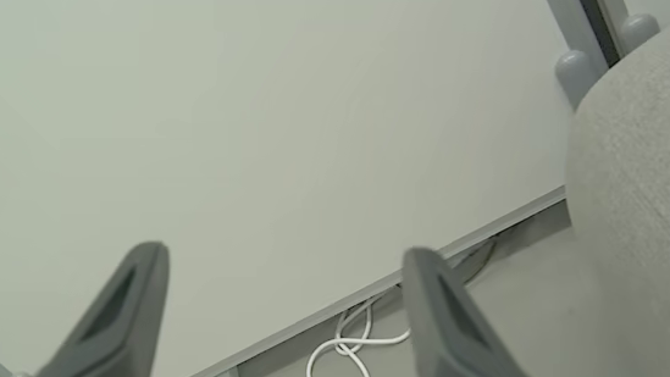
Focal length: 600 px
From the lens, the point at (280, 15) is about 69.5 cm away.
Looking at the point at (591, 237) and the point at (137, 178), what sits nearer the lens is the point at (591, 237).
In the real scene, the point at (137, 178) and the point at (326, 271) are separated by 29.6 cm, point to point.
